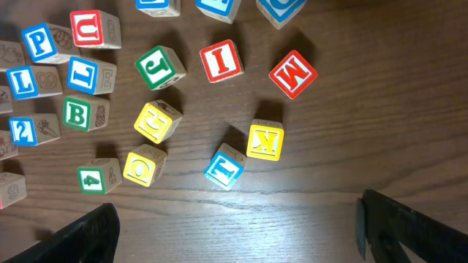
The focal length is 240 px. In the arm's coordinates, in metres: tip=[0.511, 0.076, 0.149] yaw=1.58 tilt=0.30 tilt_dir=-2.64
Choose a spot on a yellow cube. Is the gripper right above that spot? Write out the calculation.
Yellow cube: at (267, 131)
Spot straight below the gripper: (251, 146)
Offset right in the picture ≈ 0.014 m
Offset up in the picture ≈ 0.014 m
Picture right, in the arm's axes = (cos(yaw), sin(yaw)) = (cos(1.58), sin(1.58)) = (-0.009, 1.000)
Picture up, in the arm's axes = (-sin(yaw), cos(yaw)) = (-1.000, -0.009)
Move = offset right × picture right + offset up × picture up = 0.014 × (-0.009, 1.000) + 0.014 × (-1.000, -0.009) = (-0.014, 0.014) m
New position = tip + move = (0.511, 0.076) + (-0.014, 0.014) = (0.497, 0.090) m
Distance to move = √((-0.014)² + 0.014²) = 0.01980 m
Lined up (within 0.02 m)? 0.01980 < 0.02, so yes
